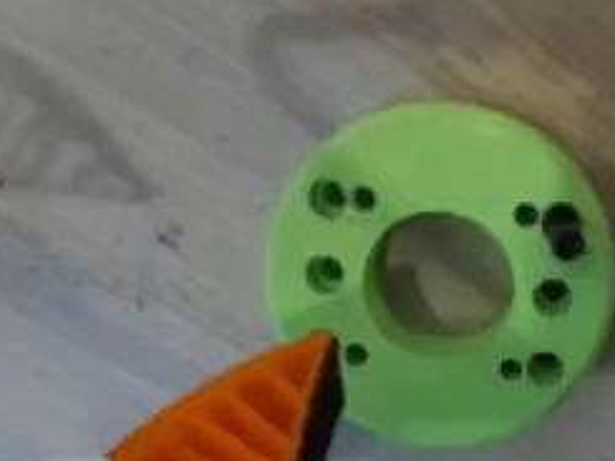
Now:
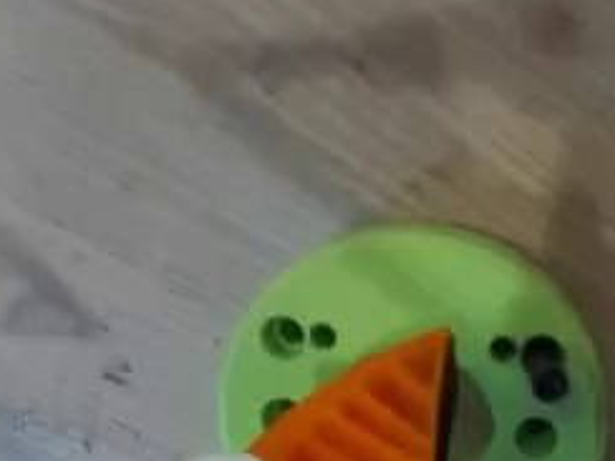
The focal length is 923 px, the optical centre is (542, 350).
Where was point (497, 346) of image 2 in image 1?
[521, 212]
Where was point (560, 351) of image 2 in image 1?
[579, 217]
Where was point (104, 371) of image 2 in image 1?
[159, 234]
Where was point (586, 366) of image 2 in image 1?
[600, 235]
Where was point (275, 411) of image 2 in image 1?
[319, 269]
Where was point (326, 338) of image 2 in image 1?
[366, 201]
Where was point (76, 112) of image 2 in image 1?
out of view
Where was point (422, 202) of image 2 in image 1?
[456, 81]
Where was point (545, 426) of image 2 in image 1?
[562, 288]
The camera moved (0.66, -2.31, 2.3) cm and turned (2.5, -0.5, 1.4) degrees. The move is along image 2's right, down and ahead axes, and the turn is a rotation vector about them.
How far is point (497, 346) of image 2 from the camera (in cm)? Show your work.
Match in image 1: (521, 212)
Lens distortion: small
Corrected for the turn = (521, 212) rotated by (-2.5, 0.5, -1.4) degrees = (526, 253)
Disparity in y = 253 - 346 = -93 px
Pixels from centre = 253 - 350 = -97 px
Depth = (focal length * move down - pixels from centre * move ahead) / disparity = (923 * (-2.31) - (-97) * 2.3) / (-93) = (-2132.13 - (-223.1)) / (-93) = -1909.03 / (-93) = 20.5 cm
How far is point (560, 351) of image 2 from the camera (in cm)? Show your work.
Match in image 1: (579, 217)
Lens distortion: small
Corrected for the turn = (579, 217) rotated by (-2.5, 0.5, -1.4) degrees = (584, 257)
Disparity in y = 257 - 351 = -94 px
Pixels from centre = 257 - 350 = -93 px
Depth = (focal length * move down - pixels from centre * move ahead) / disparity = (923 * (-2.31) - (-93) * 2.3) / (-94) = (-2132.13 - (-213.9)) / (-94) = -1918.23 / (-94) = 20.4 cm
